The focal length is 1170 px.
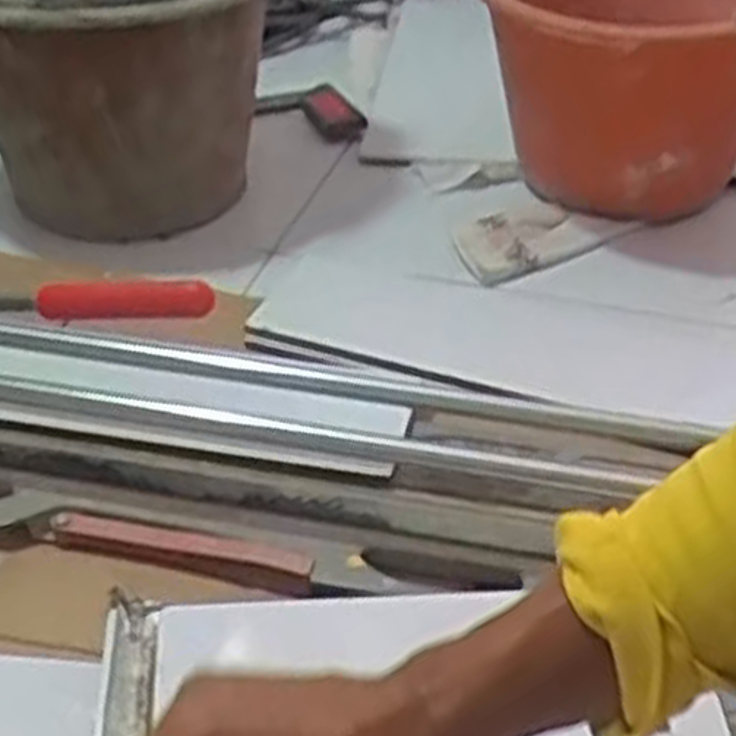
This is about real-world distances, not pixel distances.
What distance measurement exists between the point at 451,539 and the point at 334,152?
539 mm

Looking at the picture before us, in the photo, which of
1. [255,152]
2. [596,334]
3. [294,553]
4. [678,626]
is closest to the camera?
[678,626]

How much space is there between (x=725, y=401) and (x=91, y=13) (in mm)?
531

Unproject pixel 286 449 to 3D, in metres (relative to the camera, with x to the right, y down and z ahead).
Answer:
(-0.047, 0.047, 0.673)

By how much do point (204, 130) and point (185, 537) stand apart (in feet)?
1.326

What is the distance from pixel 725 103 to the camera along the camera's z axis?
925mm

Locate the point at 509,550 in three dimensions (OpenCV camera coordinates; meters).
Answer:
(0.080, 0.103, 0.653)

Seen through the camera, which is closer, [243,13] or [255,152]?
[243,13]

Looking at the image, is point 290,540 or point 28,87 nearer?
point 290,540

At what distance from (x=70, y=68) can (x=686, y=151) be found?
484 mm

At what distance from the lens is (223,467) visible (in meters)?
0.702

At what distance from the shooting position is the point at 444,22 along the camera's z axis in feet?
4.459

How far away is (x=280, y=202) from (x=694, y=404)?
0.434m

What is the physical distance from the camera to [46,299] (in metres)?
0.661

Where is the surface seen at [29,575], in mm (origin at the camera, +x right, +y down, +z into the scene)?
(-191, 117, 660)

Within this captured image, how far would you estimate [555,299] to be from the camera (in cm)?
90.0

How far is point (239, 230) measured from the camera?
3.392ft

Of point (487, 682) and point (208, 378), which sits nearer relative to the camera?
point (487, 682)

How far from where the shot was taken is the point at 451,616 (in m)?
0.606

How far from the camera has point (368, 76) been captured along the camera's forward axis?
1.254 m

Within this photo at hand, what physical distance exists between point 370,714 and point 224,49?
0.630 meters

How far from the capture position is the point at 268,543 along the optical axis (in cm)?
65.5

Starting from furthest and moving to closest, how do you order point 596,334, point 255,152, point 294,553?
point 255,152
point 596,334
point 294,553
